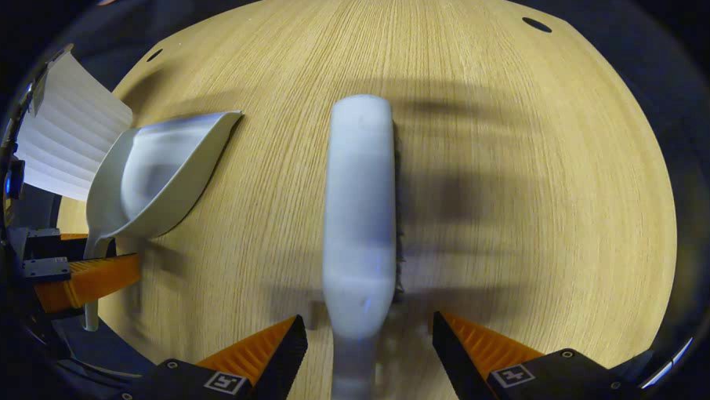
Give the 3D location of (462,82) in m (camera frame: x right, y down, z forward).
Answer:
(0.082, -0.104, 0.162)

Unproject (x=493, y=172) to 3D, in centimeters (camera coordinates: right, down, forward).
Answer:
(8.7, -2.1, 14.1)

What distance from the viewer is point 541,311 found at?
4.42 inches

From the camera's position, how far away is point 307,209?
15.6 centimetres

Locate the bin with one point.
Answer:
(68, 136)

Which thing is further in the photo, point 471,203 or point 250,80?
point 250,80

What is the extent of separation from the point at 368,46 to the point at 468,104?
10.8 centimetres

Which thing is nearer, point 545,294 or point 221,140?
point 545,294

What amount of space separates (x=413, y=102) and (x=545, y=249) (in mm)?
144

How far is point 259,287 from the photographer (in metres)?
0.146

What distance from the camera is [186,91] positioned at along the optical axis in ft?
0.715

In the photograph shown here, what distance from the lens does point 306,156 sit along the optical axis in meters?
0.164

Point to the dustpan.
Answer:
(158,171)

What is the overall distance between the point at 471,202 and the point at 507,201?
25 mm

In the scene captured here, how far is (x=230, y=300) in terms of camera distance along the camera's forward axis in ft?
0.480

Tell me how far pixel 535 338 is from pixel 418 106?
0.654 feet

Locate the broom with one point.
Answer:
(358, 238)

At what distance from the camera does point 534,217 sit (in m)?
0.129

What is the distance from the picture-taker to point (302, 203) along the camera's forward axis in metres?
0.157
